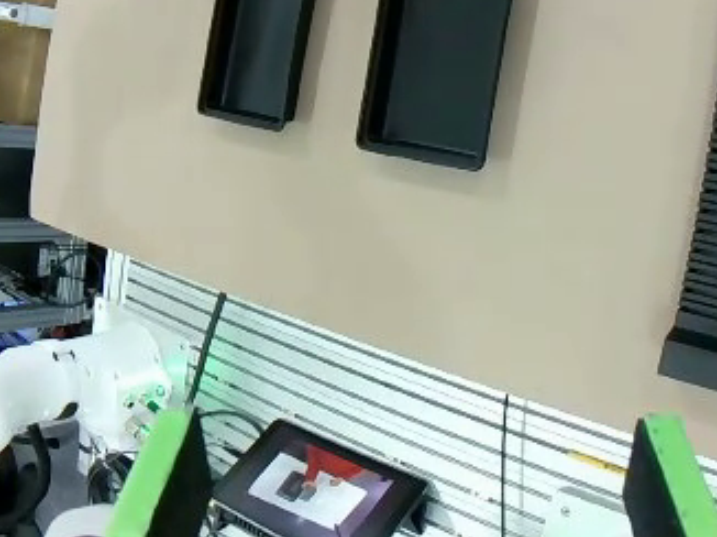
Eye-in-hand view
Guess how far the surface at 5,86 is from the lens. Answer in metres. Approximately 2.187m
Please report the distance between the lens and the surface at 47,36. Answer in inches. Approximately 81.4in
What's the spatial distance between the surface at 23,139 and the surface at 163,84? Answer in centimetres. Approximately 125.3cm
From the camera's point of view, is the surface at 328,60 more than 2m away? No
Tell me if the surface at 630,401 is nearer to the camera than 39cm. No
